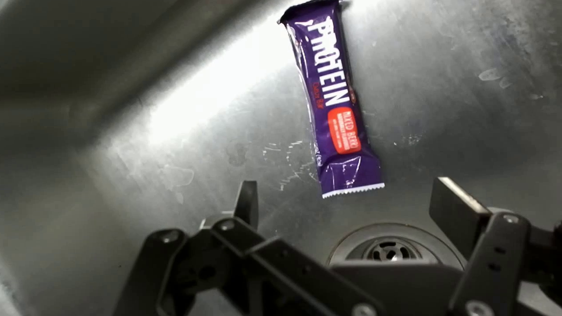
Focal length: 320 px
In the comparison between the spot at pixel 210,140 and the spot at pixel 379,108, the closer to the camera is the spot at pixel 379,108.
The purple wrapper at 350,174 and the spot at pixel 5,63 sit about 23.4 cm from each other.
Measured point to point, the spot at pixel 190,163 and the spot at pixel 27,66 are 13.3 cm apart.
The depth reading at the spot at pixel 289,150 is 26.6 cm.
